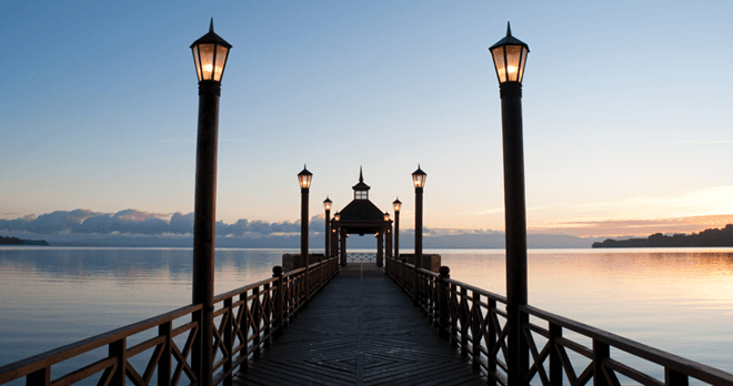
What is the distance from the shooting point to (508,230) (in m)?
5.04

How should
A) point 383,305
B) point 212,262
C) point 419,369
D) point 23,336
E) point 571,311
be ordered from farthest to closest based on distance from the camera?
point 571,311
point 23,336
point 383,305
point 419,369
point 212,262

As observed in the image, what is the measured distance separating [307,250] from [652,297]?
31.4 m

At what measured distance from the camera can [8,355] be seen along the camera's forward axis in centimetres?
1658

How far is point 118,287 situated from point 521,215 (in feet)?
131

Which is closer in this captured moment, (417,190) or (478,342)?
(478,342)

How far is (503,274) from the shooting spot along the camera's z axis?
188 feet

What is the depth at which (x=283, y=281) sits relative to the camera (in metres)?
8.88

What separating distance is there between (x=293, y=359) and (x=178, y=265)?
2961 inches

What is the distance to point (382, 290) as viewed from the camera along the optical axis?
1644 cm

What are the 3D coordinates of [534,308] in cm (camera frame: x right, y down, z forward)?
(156, 108, 442)

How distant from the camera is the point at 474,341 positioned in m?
6.03

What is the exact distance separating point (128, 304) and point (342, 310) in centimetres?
2238

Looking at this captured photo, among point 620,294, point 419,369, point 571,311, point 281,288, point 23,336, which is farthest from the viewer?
point 620,294

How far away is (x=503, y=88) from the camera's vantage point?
5109 mm

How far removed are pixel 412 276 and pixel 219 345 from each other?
8.23 metres

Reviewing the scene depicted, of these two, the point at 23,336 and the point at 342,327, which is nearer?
the point at 342,327

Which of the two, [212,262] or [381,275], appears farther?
[381,275]

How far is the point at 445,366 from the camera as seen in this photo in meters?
6.14

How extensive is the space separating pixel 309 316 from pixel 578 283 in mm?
42153

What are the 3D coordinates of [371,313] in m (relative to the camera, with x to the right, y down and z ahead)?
(0.11, 2.75, 10.84)

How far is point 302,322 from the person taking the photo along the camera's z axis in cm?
971

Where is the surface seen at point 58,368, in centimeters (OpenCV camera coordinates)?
(-959, 548, 1480)
